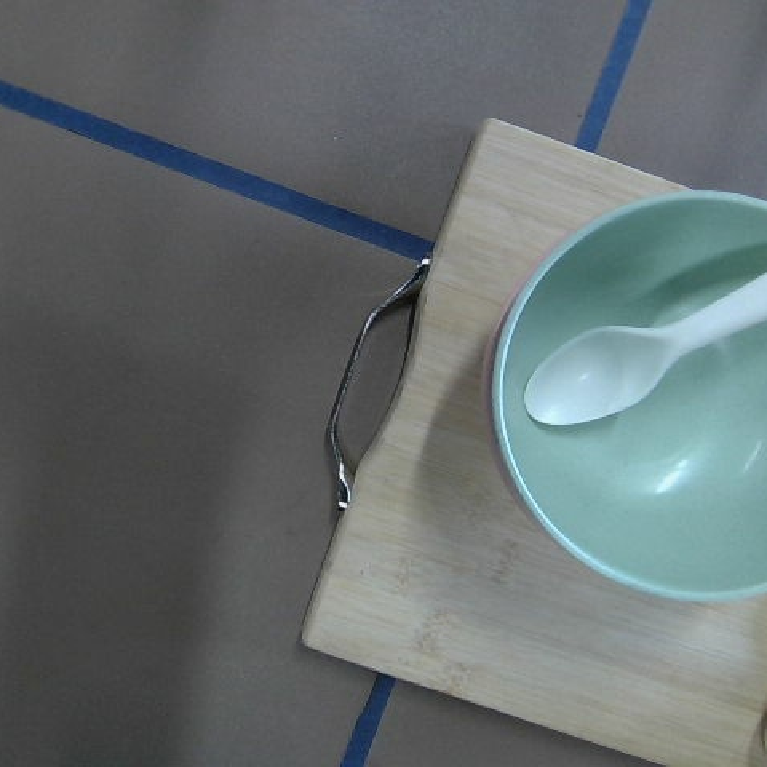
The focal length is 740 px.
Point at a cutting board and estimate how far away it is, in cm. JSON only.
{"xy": [443, 592], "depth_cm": 31.8}
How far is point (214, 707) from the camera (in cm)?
32.5
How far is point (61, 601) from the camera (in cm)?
32.3
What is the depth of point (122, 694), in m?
0.32
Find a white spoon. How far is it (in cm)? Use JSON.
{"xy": [606, 368], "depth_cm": 28.0}
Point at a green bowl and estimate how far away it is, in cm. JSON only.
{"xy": [692, 494], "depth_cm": 28.6}
